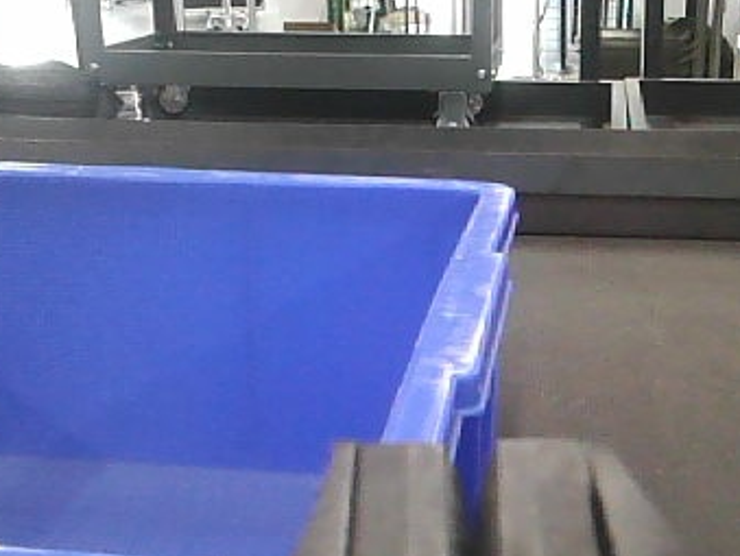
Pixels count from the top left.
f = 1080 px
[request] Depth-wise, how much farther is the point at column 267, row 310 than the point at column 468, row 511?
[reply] 49.2 centimeters
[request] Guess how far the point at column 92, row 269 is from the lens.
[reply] 60.4 centimeters
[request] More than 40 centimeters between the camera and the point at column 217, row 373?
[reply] yes
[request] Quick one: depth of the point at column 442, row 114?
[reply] 174.6 centimeters
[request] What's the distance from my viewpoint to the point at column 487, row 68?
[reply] 168.4 centimeters
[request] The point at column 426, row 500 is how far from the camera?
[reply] 9.8 centimeters
